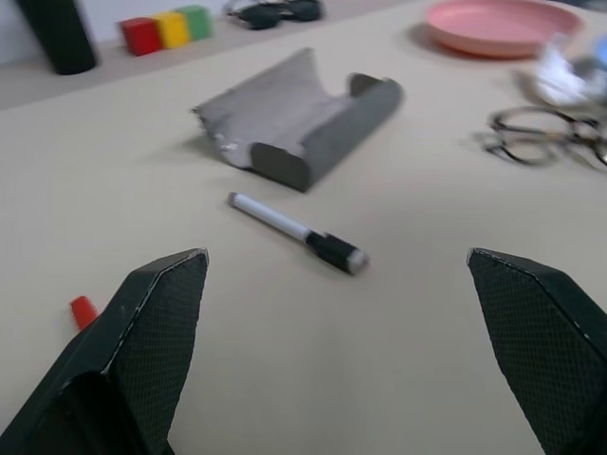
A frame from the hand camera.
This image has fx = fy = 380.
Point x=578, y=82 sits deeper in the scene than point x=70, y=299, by 13.9 centimetres.
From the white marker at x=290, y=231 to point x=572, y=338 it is 18.2 centimetres.
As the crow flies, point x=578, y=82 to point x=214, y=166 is 34.4 centimetres.
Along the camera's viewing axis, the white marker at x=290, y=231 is 23.5 centimetres out.
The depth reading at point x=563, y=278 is 7.3 centimetres.
